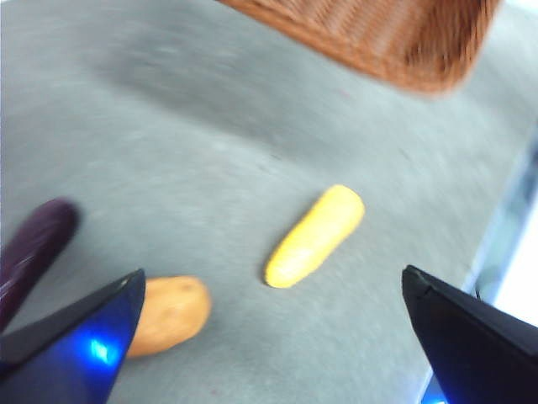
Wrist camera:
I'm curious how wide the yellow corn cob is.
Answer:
1.7 inches.
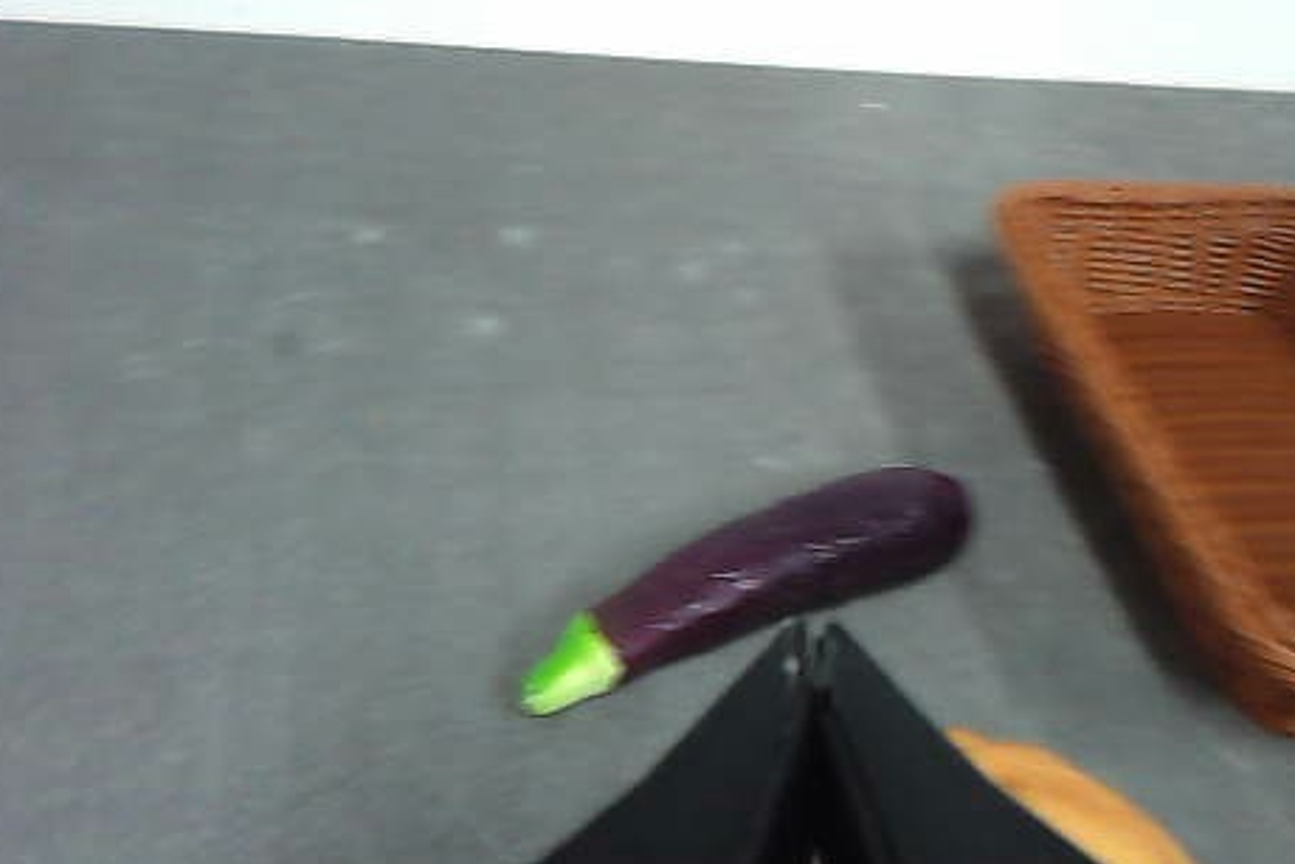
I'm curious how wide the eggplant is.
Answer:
1.3 inches.
